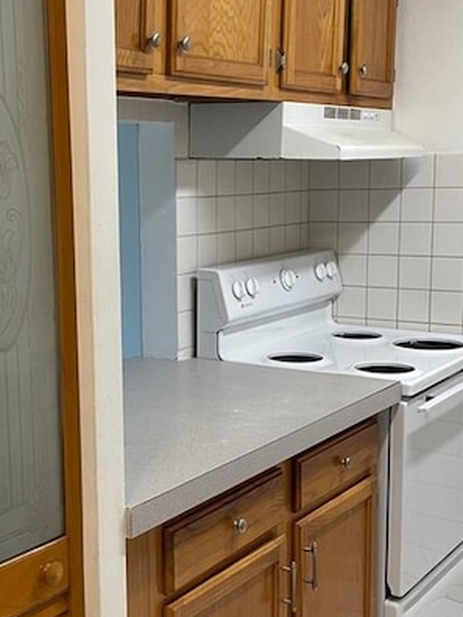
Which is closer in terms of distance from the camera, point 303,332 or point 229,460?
point 229,460

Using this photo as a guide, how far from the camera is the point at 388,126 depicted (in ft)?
11.1

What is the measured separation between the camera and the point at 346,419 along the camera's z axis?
2372mm

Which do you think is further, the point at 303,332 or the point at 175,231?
the point at 303,332

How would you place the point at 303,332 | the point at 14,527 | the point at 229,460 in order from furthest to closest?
the point at 303,332 > the point at 229,460 > the point at 14,527

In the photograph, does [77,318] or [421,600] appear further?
[421,600]

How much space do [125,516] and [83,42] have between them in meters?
0.76

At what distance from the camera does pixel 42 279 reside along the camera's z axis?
149 centimetres

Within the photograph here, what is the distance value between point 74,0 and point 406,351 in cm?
192

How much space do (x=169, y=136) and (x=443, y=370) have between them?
101 centimetres

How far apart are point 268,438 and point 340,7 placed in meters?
1.49

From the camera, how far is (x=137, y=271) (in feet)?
9.48

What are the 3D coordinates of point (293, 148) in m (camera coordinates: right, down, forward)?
(0.17, -0.43, 2.76)

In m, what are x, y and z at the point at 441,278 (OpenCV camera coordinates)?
(0.70, -0.10, 3.40)

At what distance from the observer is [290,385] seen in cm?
258

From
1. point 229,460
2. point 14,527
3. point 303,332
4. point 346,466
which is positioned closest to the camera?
point 14,527

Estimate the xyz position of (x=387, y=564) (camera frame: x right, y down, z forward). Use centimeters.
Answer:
(43, 71, 275)

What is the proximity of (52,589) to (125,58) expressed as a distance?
45.5 inches

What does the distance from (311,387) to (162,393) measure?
383 millimetres

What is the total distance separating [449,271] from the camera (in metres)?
3.38

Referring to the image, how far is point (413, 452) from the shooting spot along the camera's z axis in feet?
9.00

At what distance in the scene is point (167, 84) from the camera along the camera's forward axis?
229cm

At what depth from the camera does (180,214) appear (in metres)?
2.85
